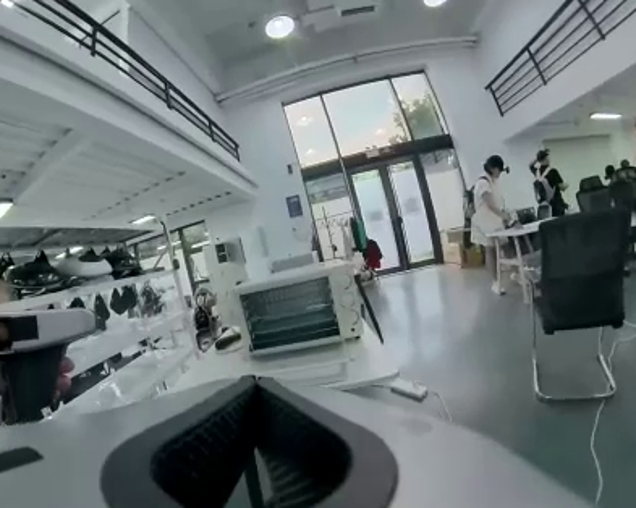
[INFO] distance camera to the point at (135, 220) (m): 3.5
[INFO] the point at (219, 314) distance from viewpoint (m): 4.9
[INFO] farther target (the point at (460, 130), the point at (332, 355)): point at (460, 130)
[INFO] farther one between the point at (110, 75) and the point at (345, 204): point at (345, 204)
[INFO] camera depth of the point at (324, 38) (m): 3.9
